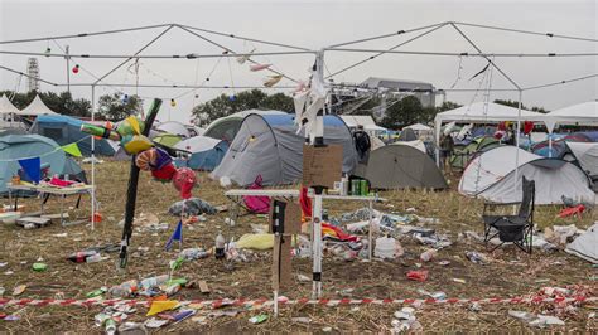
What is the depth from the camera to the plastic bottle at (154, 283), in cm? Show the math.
Edge pixels: (140, 285), (168, 278)
Real span across the view ≈ 27.5 cm
Apparent span = √((168 − 140)² + (285 − 278)²) = 29 px
Focal length ≈ 490 px
Distance from the camera = focal length × real span / apparent span = 490 × 27.5 / 29 = 464.7 cm
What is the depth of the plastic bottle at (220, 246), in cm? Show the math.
Edge pixels: (220, 232), (220, 259)
Real span across the view ≈ 30.5 cm
Apparent span = 259 − 232 = 27 px
Distance from the camera = focal length × real span / apparent span = 490 × 30.5 / 27 = 553.5 cm
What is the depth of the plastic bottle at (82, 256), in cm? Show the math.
Edge pixels: (66, 257), (96, 254)
Real span across the view ≈ 33.4 cm
Apparent span = √((96 − 66)² + (257 − 254)²) = 30 px
Distance from the camera = focal length × real span / apparent span = 490 × 33.4 / 30 = 545.5 cm
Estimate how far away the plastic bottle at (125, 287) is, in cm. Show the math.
Edge pixels: (110, 293), (138, 284)
Real span across the view ≈ 27.1 cm
Apparent span = √((138 − 110)² + (293 − 284)²) = 29 px
Distance from the camera = focal length × real span / apparent span = 490 × 27.1 / 29 = 457.9 cm
